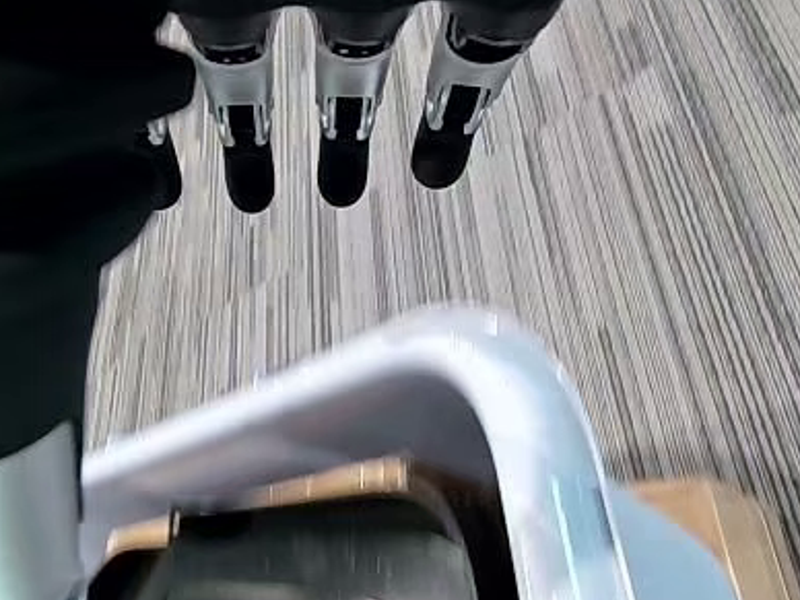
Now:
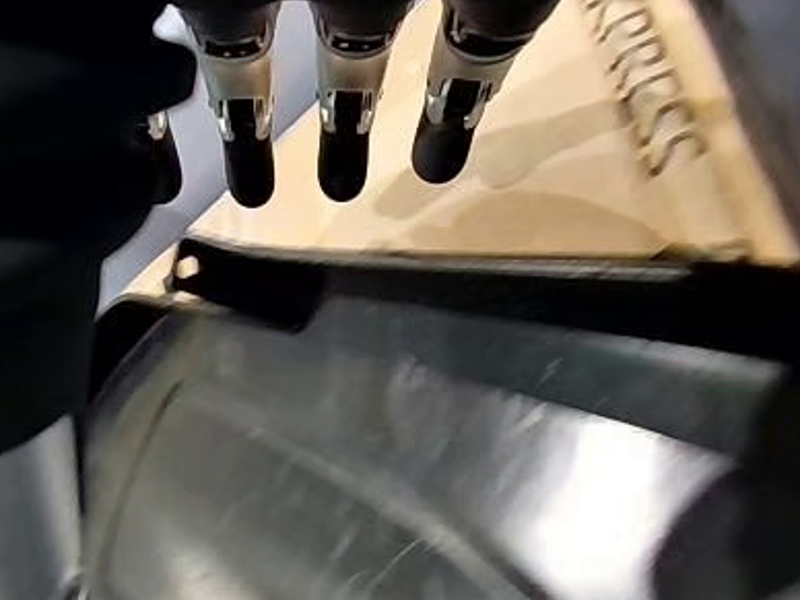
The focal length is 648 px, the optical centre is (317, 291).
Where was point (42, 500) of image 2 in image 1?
on the gripper
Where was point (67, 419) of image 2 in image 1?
on the gripper
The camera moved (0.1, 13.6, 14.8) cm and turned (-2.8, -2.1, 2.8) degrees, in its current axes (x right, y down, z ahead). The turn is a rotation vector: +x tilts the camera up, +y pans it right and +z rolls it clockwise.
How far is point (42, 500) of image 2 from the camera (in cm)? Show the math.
Match in image 1: it moves with the camera, so can't triangulate
Estimated depth ~ 7.8 cm
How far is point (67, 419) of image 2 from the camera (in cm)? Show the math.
Match in image 1: it moves with the camera, so can't triangulate
Estimated depth ~ 7.5 cm
